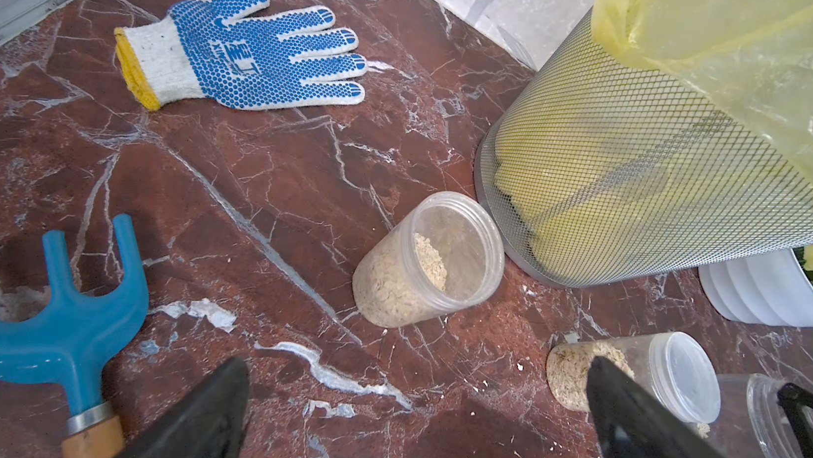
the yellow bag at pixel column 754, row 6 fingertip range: 19.4cm
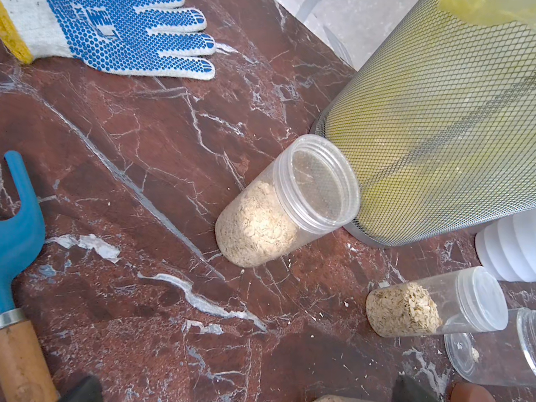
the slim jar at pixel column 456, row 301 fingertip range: 25.3cm
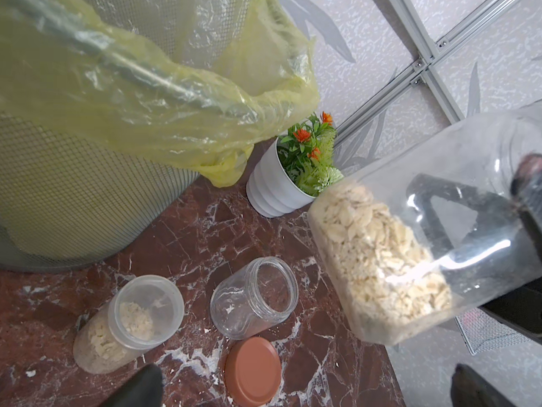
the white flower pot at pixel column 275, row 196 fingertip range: 43.3cm
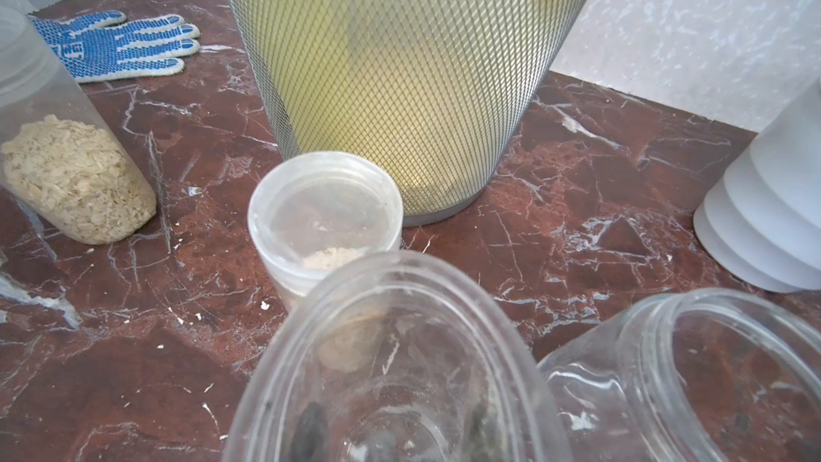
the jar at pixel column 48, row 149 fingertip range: 23.0cm
